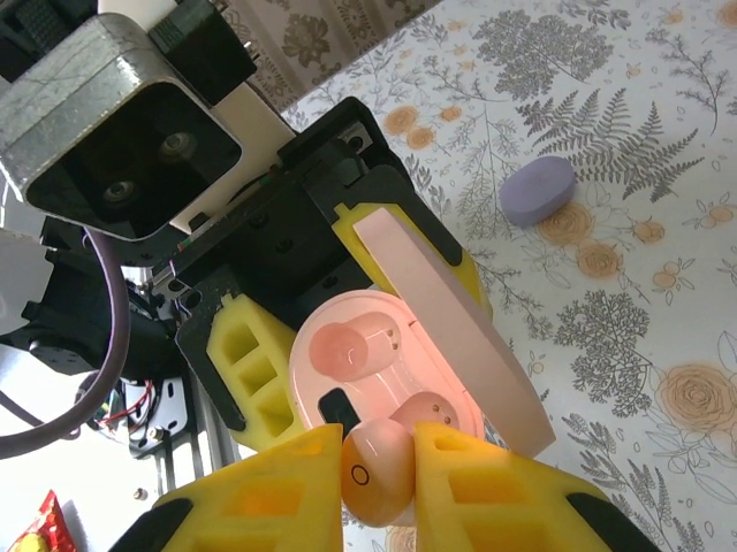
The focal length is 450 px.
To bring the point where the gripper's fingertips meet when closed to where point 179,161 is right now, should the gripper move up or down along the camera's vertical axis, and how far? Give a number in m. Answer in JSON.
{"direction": "up", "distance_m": 0.061}

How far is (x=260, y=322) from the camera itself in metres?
0.13

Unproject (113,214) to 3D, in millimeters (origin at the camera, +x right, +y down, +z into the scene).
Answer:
(-59, -14, 102)

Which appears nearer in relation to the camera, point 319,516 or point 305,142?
point 319,516

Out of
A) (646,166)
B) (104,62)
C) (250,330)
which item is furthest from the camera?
(646,166)

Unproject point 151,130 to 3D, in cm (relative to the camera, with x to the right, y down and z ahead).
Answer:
(-4.5, -3.0, 9.2)

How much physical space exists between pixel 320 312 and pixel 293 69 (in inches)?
23.43

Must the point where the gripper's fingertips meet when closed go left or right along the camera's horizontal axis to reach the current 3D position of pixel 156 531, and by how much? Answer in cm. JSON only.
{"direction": "left", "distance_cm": 2.9}

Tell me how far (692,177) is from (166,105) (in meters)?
0.36

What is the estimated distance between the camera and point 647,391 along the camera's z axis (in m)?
0.27

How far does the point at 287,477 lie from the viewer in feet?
0.23

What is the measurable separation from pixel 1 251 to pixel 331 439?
346 mm

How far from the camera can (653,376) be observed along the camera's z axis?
0.905ft

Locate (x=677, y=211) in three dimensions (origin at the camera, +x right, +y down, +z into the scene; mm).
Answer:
(217, -46, 316)

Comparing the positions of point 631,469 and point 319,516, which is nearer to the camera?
point 319,516

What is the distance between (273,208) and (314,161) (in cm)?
2.0

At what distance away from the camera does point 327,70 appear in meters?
0.65

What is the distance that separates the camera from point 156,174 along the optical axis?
100mm

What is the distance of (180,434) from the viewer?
0.40 meters

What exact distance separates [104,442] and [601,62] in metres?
0.59

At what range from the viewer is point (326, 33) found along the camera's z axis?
0.61 m

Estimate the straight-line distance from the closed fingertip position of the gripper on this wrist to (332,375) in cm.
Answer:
2.7

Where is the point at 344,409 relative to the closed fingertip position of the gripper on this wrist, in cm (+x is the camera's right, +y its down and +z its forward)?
(-0.8, -0.3, 1.7)

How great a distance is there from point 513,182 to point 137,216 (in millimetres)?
304

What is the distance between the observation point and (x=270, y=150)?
0.14 m

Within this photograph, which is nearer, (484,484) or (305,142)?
(484,484)

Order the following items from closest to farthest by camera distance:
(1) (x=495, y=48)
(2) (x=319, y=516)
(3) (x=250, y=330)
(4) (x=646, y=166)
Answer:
1. (2) (x=319, y=516)
2. (3) (x=250, y=330)
3. (4) (x=646, y=166)
4. (1) (x=495, y=48)
